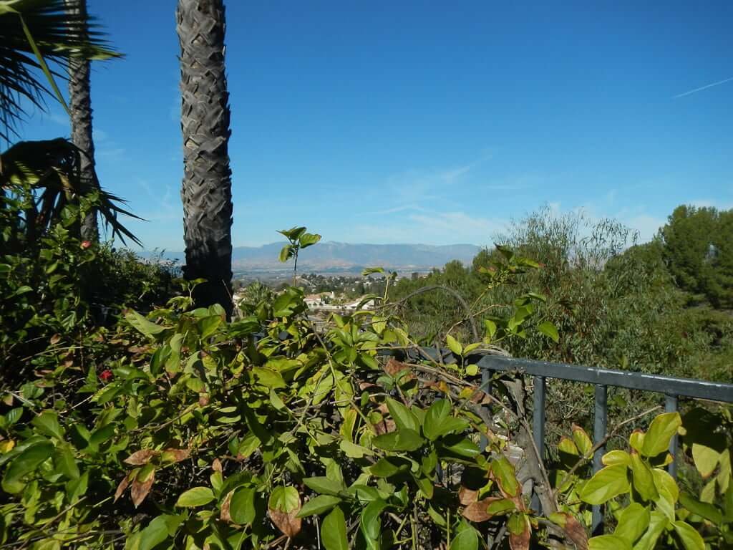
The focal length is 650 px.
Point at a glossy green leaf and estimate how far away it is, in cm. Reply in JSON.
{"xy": [643, 478], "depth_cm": 103.1}
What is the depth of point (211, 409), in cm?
142.4
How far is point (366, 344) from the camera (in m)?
1.44
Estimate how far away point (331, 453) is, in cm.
129.6
